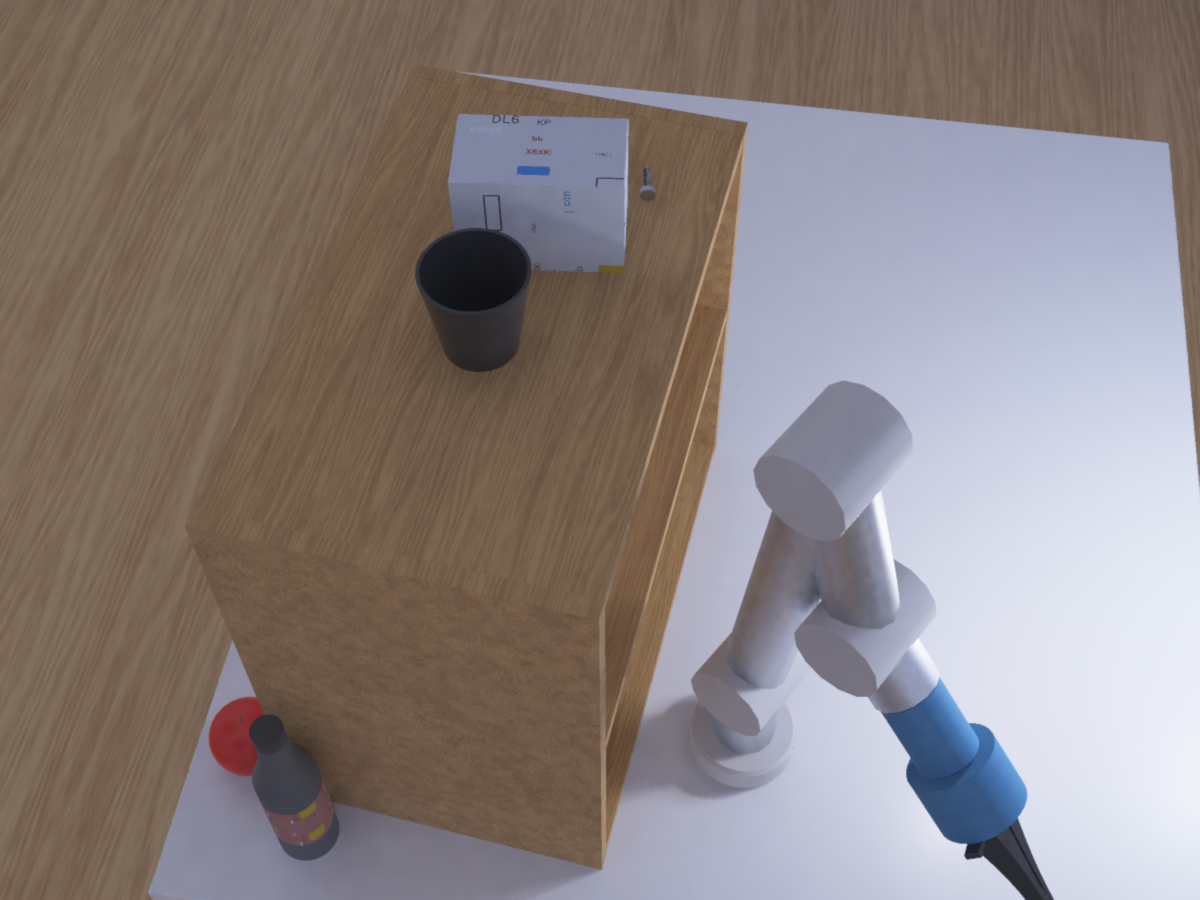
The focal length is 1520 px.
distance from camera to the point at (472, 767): 4.4 ft
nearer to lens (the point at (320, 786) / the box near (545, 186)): The box near (545, 186)
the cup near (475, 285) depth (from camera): 4.0 ft
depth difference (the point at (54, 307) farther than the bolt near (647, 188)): 5.6 ft
